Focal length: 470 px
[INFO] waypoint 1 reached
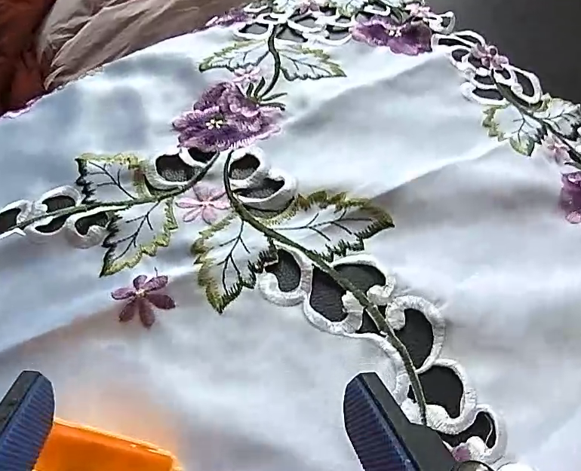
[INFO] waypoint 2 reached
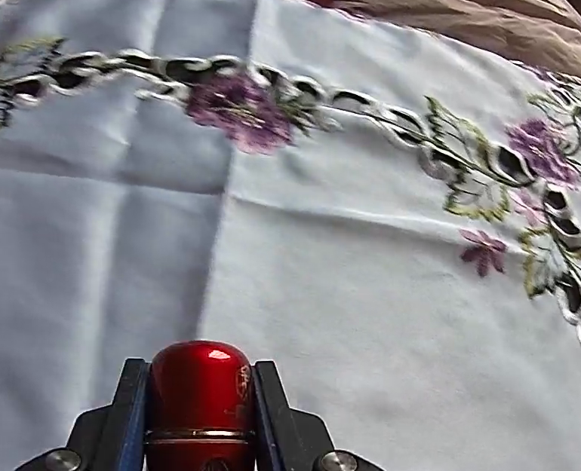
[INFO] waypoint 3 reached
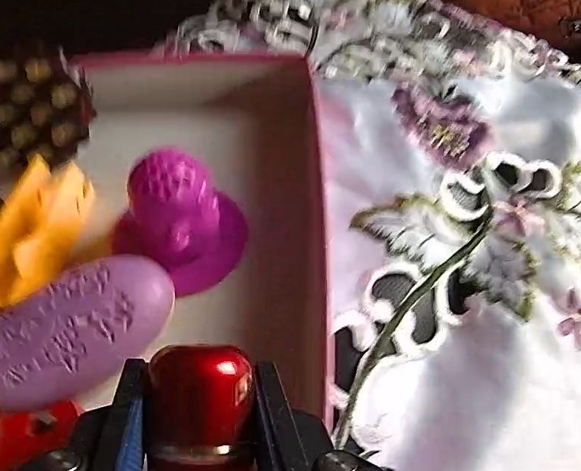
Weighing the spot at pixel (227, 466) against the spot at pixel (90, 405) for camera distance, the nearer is the spot at pixel (227, 466).
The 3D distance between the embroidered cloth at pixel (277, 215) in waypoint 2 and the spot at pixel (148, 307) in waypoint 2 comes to 7.1 cm.
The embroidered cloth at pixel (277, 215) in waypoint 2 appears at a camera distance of 20.6 cm.
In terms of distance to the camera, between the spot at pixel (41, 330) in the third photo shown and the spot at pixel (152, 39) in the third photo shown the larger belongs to the spot at pixel (152, 39) in the third photo shown.
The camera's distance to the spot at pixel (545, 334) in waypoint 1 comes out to 17.9 cm.
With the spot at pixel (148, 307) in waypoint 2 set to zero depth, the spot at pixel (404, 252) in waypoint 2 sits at 4.5 cm.
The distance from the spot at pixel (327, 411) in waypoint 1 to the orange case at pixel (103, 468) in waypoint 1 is 8.7 cm.
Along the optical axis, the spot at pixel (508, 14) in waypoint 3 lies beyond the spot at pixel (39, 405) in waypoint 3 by 30.3 cm.
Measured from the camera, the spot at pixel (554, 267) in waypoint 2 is 23.1 cm away.
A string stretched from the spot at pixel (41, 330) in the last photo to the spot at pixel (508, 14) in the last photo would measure 52.0 cm.
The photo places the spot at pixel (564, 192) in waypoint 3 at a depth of 22.7 cm.
